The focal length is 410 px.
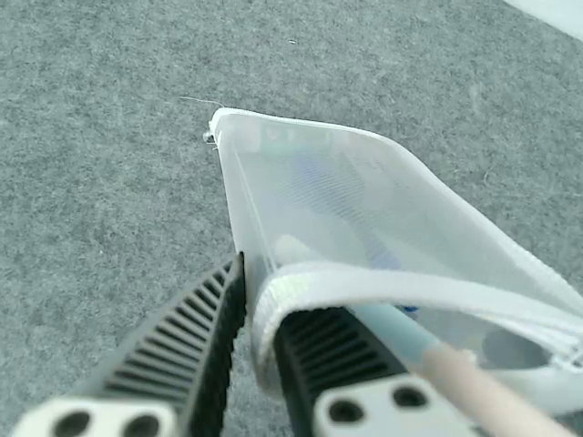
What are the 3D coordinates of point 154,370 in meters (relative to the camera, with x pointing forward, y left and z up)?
(0.086, 0.028, -0.031)

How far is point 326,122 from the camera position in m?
0.34

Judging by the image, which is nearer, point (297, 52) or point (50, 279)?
point (50, 279)

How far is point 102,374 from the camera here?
0.272 feet

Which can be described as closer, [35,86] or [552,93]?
[35,86]

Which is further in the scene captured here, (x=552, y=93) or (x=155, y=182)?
(x=552, y=93)

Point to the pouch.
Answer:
(364, 205)

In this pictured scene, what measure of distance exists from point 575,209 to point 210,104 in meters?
0.33

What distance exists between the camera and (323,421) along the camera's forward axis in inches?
2.84

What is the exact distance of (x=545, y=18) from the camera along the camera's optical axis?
44.4 cm

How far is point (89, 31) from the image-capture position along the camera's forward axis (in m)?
0.33

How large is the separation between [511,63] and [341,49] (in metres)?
0.18

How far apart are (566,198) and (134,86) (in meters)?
0.38

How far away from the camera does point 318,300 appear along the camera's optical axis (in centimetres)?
10.4

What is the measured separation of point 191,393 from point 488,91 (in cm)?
40.7

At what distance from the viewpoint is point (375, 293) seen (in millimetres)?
111

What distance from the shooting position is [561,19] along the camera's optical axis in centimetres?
44.0

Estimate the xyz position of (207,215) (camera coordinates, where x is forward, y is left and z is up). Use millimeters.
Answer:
(291, 59, 5)
